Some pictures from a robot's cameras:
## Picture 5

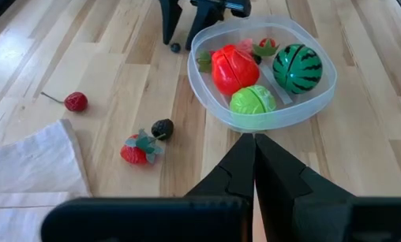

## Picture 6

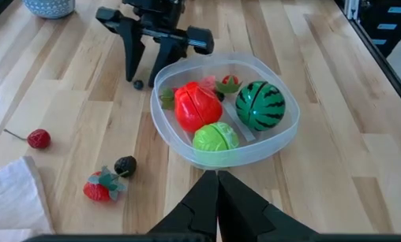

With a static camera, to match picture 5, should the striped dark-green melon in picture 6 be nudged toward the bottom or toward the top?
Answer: toward the top
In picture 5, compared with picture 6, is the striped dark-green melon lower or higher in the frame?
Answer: higher
